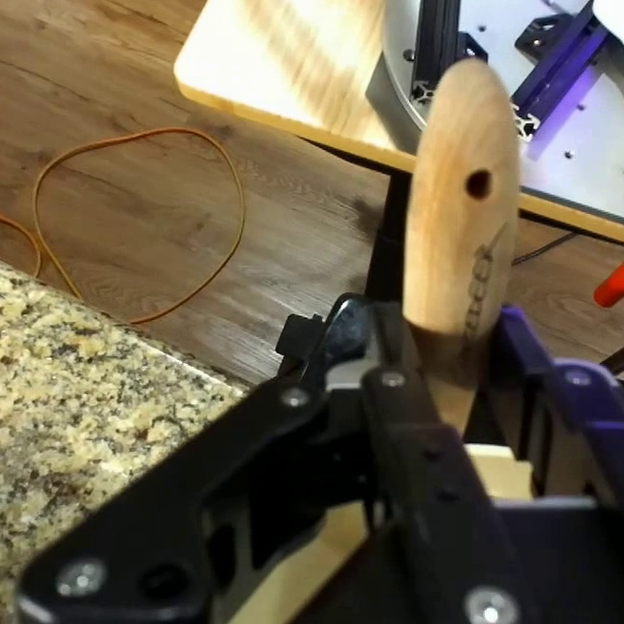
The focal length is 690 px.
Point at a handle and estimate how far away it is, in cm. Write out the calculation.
Position in the image: (461, 221)
Edge pixels: (405, 238), (512, 250)
Span in pixels = √((512 - 405)² + (250 - 238)²) = 108 px
Physical span ≈ 2.3 cm
Depth = focal length × physical span / span in pixels = 690 × 2.3 / 108 = 14.7 cm
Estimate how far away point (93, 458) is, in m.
0.41
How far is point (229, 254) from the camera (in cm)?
139.8
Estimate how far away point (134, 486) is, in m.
0.10
